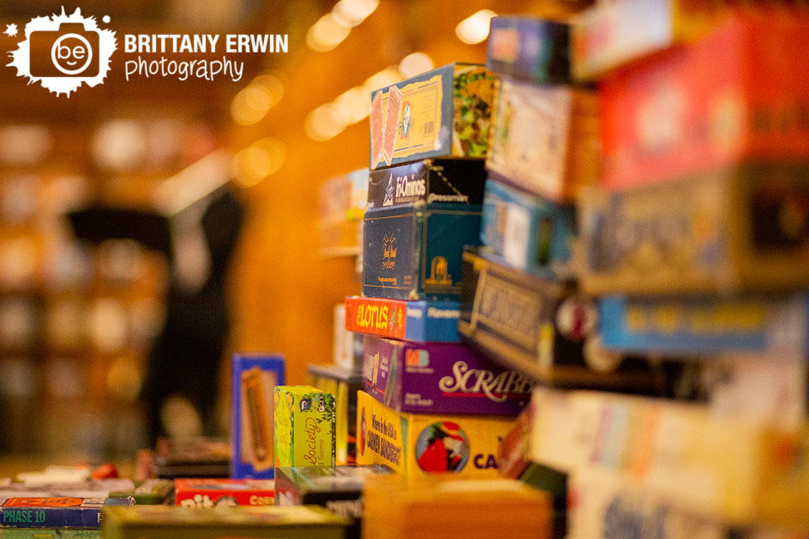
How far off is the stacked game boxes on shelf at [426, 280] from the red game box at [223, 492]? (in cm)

33.9 centimeters

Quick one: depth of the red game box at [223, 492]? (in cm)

155.2 centimeters

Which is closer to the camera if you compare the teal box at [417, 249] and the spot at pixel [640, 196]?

the spot at pixel [640, 196]

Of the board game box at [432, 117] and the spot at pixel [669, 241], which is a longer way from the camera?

the board game box at [432, 117]

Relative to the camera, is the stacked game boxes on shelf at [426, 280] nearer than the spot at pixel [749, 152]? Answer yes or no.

no

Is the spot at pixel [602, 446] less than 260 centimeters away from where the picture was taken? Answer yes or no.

yes

